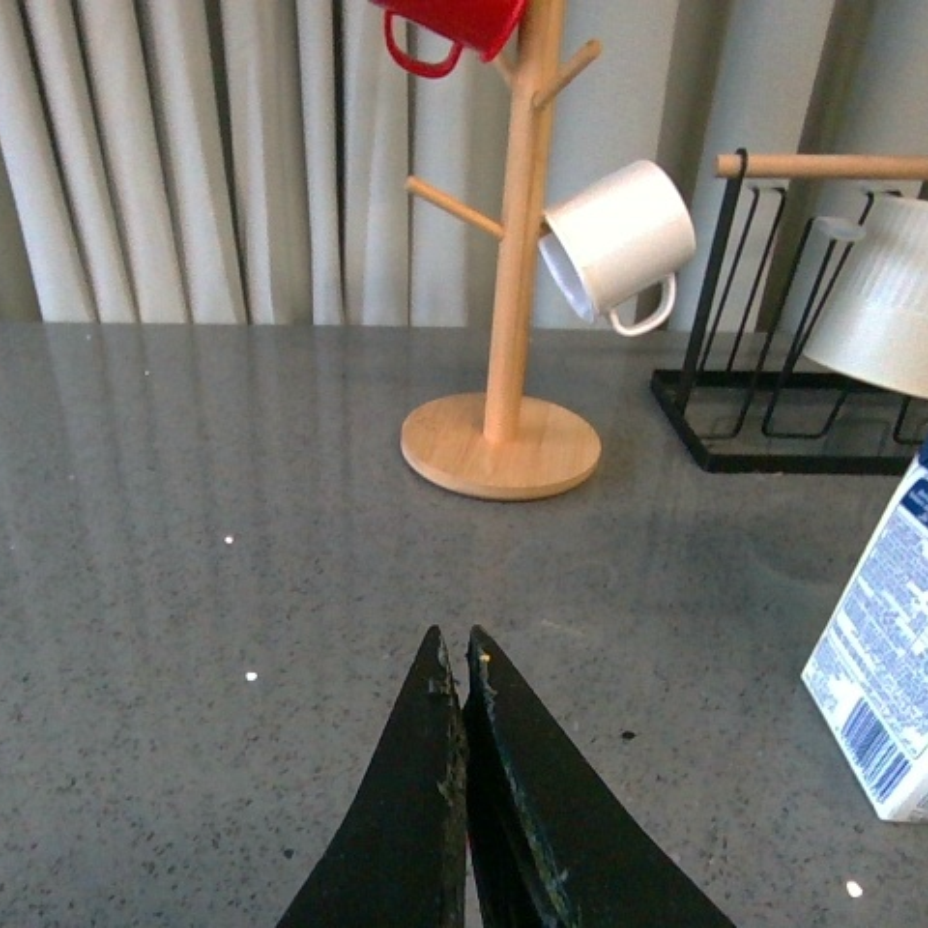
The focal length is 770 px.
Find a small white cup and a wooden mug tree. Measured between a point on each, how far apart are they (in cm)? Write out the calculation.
Small white cup: at (619, 238), depth ≈ 40.5 cm
Wooden mug tree: at (513, 290), depth ≈ 43.4 cm
Difference in the image plane ≈ 5.5 cm
Depth difference = 43.4 - 40.5 = 2.9 cm
Straight-line distance = √(difference in the image plane² + depth difference²) = √(5.5² + 2.9²) = 6.2 cm
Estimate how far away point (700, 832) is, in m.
0.269
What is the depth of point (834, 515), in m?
0.448
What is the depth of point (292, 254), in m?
0.671
